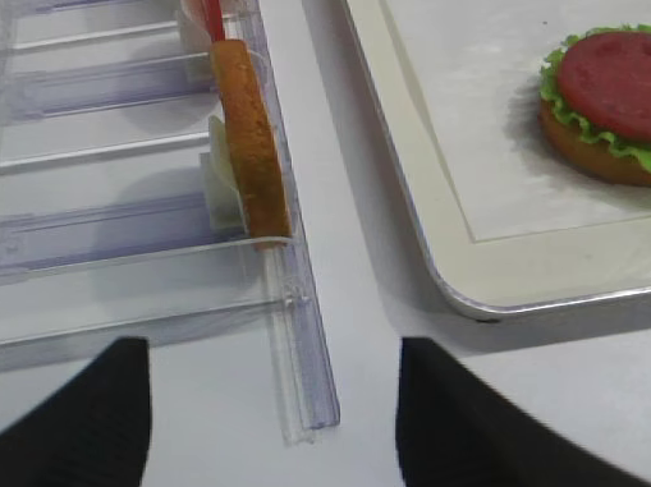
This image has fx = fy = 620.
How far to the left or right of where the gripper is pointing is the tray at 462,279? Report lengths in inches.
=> 3.7 inches to the right, more or less.
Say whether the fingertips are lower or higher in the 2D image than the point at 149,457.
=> The fingertips are higher in the 2D image.
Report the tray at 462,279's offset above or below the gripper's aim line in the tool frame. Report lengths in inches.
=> Move the gripper 2.4 inches down.
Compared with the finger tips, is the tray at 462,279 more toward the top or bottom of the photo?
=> The tray at 462,279 is nearer the top of the photo than the finger tips.
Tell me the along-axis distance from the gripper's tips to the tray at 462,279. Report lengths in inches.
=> About 6.8 inches.
